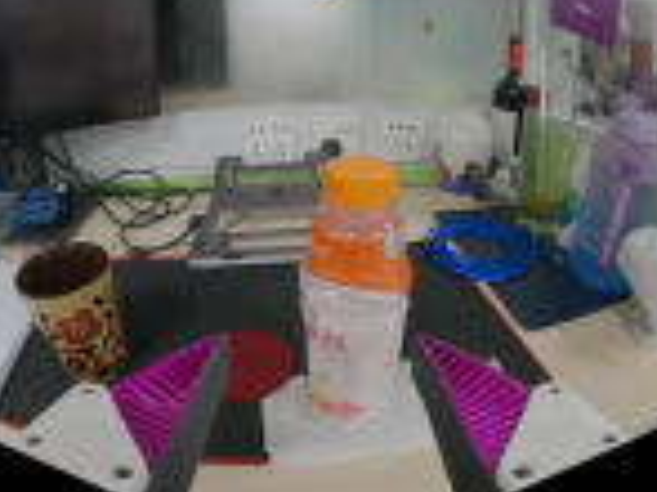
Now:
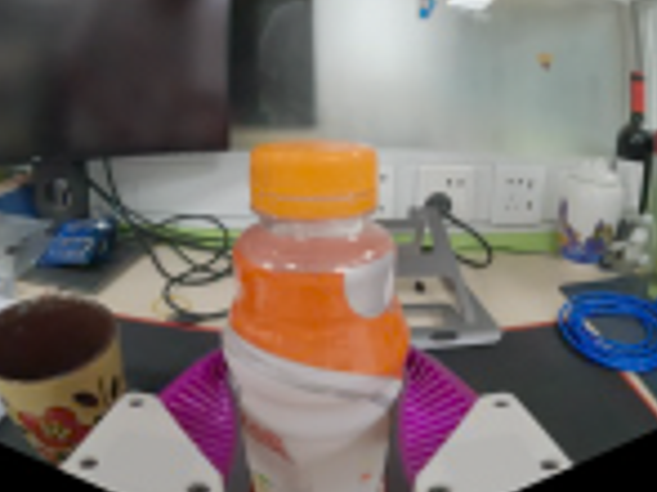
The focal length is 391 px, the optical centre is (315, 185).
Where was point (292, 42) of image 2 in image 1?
[207, 20]
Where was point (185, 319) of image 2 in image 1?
[139, 254]
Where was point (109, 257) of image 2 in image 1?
[70, 213]
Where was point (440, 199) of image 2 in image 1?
[332, 143]
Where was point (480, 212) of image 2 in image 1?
[368, 152]
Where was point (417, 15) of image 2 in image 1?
out of view
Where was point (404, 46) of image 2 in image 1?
[301, 19]
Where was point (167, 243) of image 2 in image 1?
[114, 196]
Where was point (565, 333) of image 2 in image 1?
[429, 250]
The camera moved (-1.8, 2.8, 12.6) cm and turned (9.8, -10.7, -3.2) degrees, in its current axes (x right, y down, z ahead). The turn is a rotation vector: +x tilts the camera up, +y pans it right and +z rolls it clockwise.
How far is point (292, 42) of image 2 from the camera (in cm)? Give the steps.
In image 1: (207, 20)
Lens distortion: too large to triangulate
Depth ≈ 52.6 cm
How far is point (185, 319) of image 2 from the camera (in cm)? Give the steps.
In image 1: (139, 254)
Lens distortion: too large to triangulate
Depth ≈ 36.1 cm
